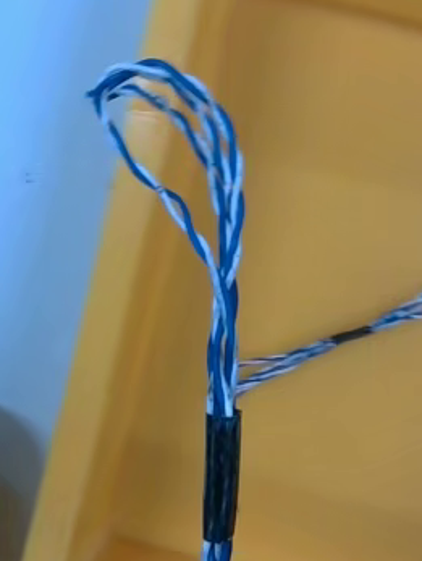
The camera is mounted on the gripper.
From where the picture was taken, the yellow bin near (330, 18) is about 28.4 cm away.
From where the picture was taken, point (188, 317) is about 30.0 cm away.
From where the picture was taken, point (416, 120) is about 28.5 cm away.
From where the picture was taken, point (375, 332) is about 29.3 cm away.
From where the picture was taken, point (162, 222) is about 25.8 cm away.
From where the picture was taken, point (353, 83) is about 28.6 cm away.
